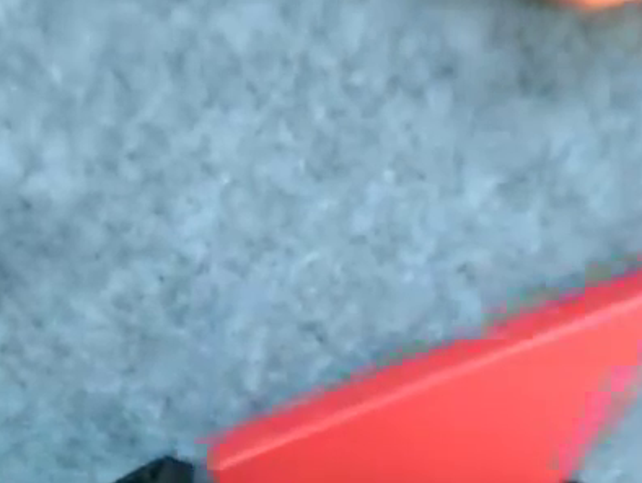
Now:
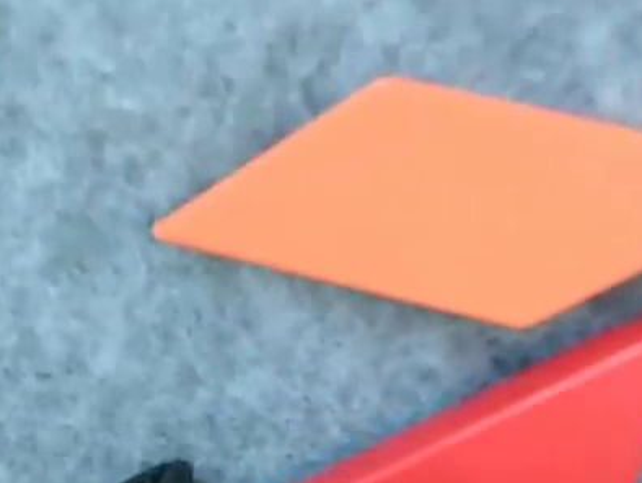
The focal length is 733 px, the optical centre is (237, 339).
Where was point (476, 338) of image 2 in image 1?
[515, 40]
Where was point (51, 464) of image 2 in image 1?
out of view
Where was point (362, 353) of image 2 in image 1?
[389, 19]
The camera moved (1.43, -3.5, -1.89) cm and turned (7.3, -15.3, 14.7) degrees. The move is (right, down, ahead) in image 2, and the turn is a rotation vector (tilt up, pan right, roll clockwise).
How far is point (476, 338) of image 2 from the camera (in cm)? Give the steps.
Same point in image 1: (515, 40)
Lens distortion: small
Without the rotation = (515, 40) rotated by (-7.3, 15.3, -14.7) degrees = (659, 22)
Shift in y = 22 − 338 = -316 px
Pixels from centre = 22 − 339 = -317 px
Depth = (focal length × move down − pixels from centre × move ahead) / shift = (733 × (-3.5) − (-317) × (-1.89)) / (-316) = (-2565.5 − 599.13) / (-316) = -3164.63 / (-316) = 10.0 cm
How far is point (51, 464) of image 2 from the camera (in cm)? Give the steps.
Same point in image 1: out of view, so can't triangulate
Estimated depth ≈ 11.8 cm
